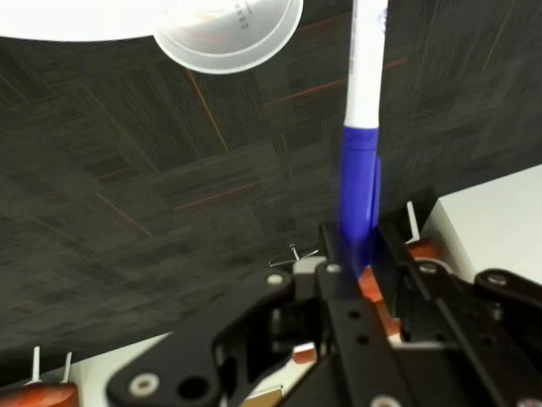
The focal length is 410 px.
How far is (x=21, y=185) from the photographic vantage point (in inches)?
69.10

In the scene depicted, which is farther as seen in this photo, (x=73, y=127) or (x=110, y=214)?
(x=110, y=214)

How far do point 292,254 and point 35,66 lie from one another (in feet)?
9.06

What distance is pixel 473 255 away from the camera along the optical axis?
3.15 metres

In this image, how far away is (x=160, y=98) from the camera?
4.969 feet

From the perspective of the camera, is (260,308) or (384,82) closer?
(260,308)

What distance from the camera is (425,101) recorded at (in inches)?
79.55

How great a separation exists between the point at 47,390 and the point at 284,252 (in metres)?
2.92

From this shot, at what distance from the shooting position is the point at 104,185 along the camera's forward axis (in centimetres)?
192.4

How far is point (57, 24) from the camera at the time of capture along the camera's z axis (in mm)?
344

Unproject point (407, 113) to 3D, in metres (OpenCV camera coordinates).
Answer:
(0.690, -0.454, 2.076)

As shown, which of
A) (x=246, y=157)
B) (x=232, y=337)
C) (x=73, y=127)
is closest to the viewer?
(x=232, y=337)

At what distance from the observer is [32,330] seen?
3.58 m

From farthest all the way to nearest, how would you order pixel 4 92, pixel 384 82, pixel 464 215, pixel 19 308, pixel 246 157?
pixel 464 215
pixel 19 308
pixel 246 157
pixel 384 82
pixel 4 92

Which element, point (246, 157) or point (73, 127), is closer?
point (73, 127)

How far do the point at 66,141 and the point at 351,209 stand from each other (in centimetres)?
165.8

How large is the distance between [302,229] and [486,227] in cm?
144.3

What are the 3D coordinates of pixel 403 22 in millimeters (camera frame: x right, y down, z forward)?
(483, -658, 1497)

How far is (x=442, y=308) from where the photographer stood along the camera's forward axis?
0.323 feet

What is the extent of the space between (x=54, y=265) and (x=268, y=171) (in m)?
1.44

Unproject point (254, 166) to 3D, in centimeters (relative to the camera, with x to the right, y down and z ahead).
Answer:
(-8.3, -19.2, 215.3)

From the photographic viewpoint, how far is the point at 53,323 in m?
3.55

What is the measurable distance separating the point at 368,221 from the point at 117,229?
238.6cm
